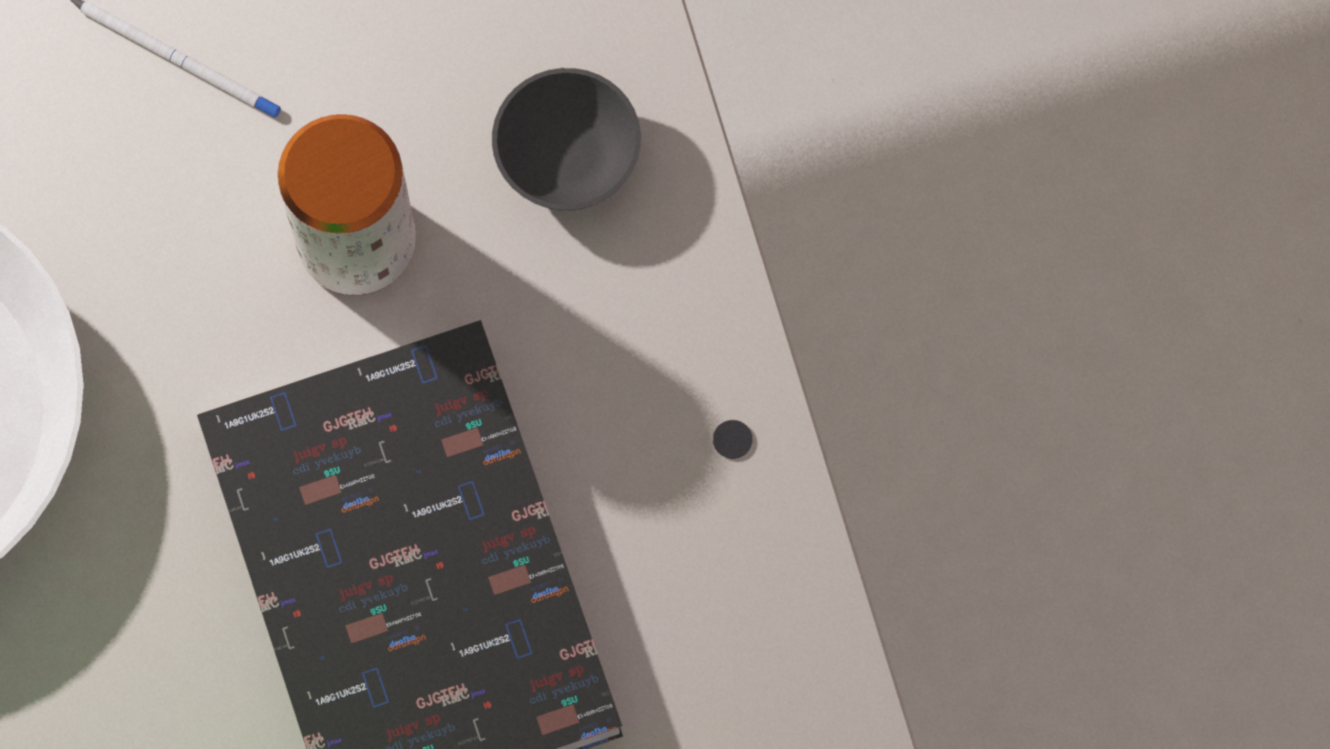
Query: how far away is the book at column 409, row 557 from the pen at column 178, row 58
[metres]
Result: 0.32
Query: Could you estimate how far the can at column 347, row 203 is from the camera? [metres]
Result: 2.33
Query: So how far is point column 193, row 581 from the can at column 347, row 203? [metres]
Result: 0.23
